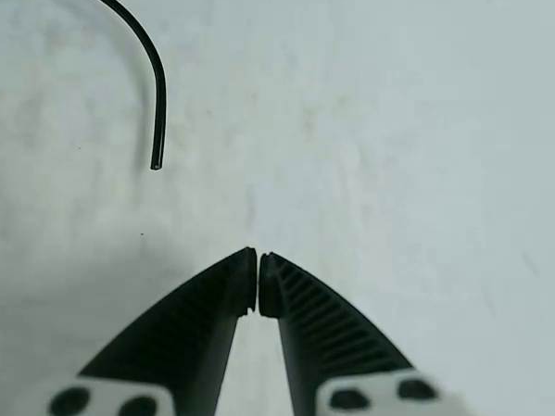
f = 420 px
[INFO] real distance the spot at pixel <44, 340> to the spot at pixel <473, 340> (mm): 179
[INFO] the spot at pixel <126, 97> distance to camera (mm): 197
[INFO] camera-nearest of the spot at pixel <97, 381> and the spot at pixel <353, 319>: spot at pixel <97, 381>
